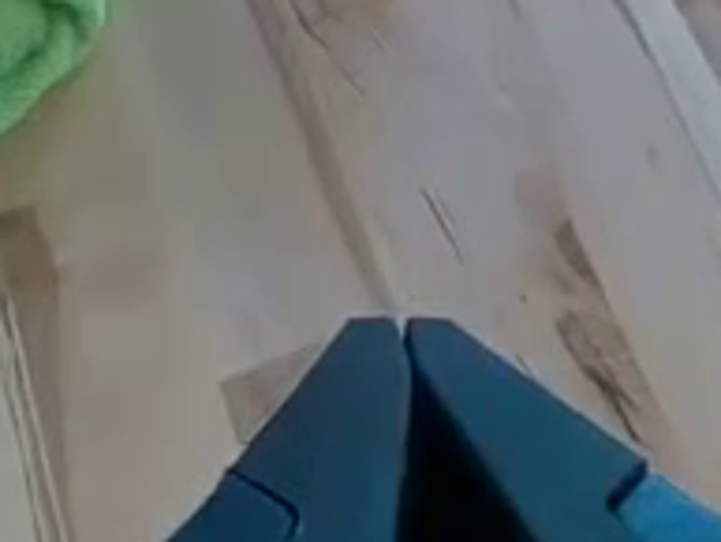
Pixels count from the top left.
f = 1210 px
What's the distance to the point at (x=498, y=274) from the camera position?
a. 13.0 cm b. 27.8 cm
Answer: b
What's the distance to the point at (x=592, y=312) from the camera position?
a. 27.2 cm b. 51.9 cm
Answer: a
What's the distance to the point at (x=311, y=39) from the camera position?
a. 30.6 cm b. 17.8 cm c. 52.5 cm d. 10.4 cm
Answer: a
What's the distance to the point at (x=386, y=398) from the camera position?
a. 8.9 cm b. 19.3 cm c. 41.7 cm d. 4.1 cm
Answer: a
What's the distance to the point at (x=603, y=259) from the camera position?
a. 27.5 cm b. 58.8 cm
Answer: a
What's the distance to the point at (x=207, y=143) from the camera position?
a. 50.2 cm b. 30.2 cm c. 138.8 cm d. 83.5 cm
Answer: b
